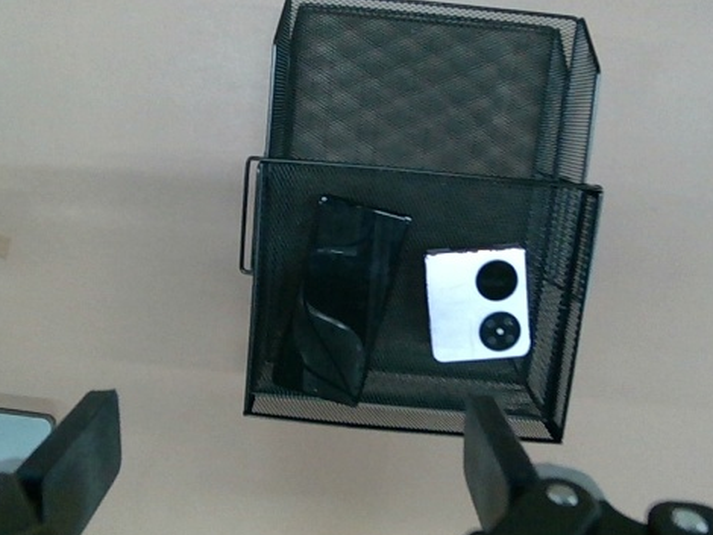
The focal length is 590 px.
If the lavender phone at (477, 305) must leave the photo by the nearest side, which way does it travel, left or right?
right
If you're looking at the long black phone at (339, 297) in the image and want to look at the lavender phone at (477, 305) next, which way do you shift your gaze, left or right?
right
